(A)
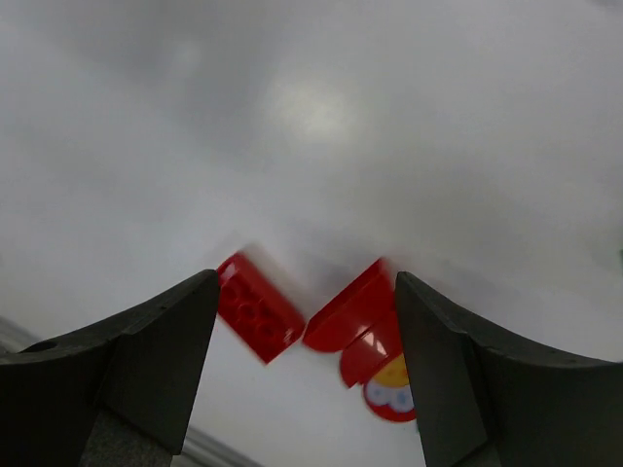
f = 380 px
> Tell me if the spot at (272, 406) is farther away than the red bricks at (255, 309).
Yes
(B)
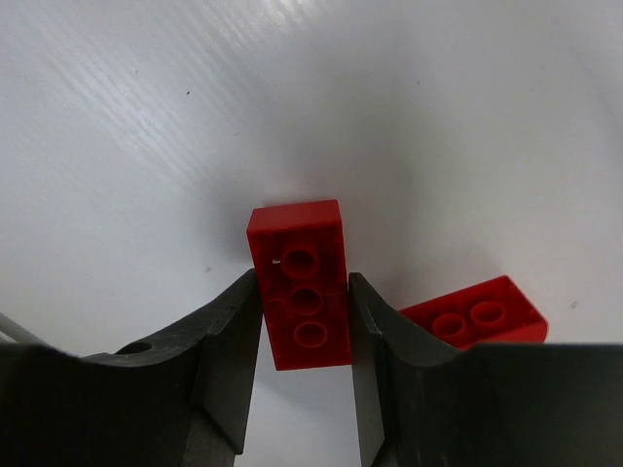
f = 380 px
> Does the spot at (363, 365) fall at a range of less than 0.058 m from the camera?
No
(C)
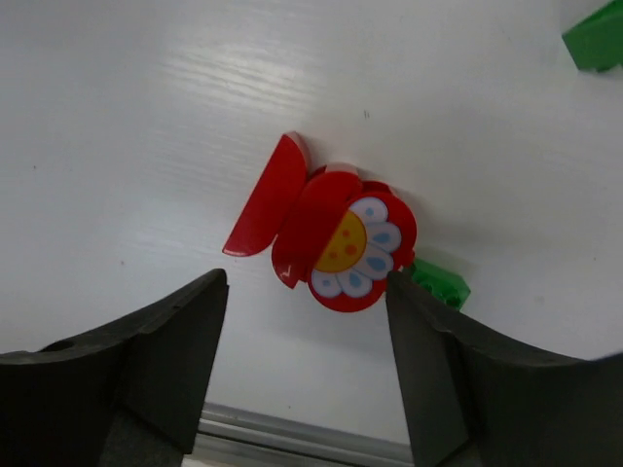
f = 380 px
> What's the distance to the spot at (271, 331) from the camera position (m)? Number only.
0.229
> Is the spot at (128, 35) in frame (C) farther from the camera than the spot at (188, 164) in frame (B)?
Yes
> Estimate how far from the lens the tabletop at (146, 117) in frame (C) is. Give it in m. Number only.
0.197
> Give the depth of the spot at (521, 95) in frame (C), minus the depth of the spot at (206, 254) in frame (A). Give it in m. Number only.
-0.066
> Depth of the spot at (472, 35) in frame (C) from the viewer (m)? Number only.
0.177
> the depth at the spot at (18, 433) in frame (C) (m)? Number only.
0.053
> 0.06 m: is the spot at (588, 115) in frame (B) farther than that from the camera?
Yes
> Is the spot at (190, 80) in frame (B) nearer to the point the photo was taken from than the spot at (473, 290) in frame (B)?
Yes
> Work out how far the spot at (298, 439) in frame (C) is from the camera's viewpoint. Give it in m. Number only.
0.252
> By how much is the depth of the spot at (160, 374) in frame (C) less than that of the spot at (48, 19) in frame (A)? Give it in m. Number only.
0.145
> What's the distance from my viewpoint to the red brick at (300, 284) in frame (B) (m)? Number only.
0.133
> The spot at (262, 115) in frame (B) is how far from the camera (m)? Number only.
0.131
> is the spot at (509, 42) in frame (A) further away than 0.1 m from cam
Yes
